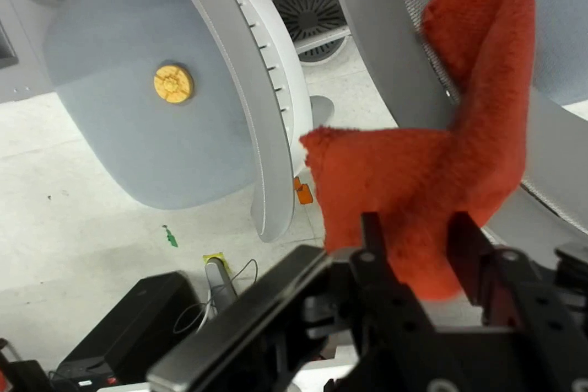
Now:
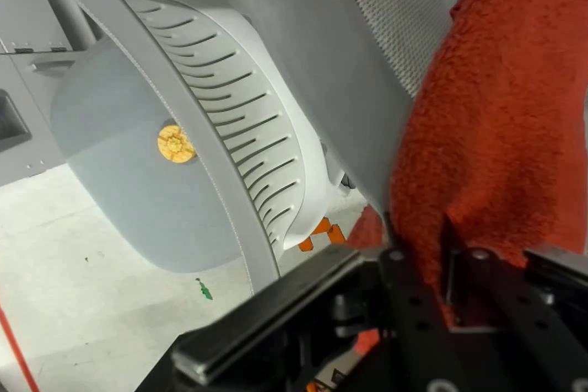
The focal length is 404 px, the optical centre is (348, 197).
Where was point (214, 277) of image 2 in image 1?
[181, 225]
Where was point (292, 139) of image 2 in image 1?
[285, 90]
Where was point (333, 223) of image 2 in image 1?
[303, 182]
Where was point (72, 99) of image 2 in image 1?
[70, 29]
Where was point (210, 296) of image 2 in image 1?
[175, 244]
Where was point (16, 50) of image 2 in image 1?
out of view
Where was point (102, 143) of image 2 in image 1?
[96, 76]
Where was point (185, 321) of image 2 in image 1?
[148, 266]
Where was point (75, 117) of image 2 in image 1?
[71, 47]
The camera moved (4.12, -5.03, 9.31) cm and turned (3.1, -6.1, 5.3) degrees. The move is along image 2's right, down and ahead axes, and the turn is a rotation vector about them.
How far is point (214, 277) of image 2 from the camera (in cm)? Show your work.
Same point in image 1: (181, 225)
Lens distortion: small
Corrected for the turn = (181, 225) rotated by (-3.1, 6.1, -5.3) degrees = (233, 259)
Shift in x = 233 - 214 = 19 px
Pixels from centre = 233 - 348 = -115 px
Depth = (focal length * move right - pixels from centre * move ahead) / shift = (404 * 4.12 - (-115) * 9.31) / 19 = (1664.48 - (-1070.65)) / 19 = 2735.13 / 19 = 144.0 cm
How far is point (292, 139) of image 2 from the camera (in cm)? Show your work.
Same point in image 1: (285, 90)
Lens distortion: small
Corrected for the turn = (285, 90) rotated by (-3.1, 6.1, -5.3) degrees = (321, 118)
Shift in x = 321 - 292 = 29 px
Pixels from centre = 321 - 348 = -27 px
Depth = (focal length * move right - pixels from centre * move ahead) / shift = (404 * 4.12 - (-27) * 9.31) / 29 = (1664.48 - (-251.37)) / 29 = 1915.85 / 29 = 66.1 cm
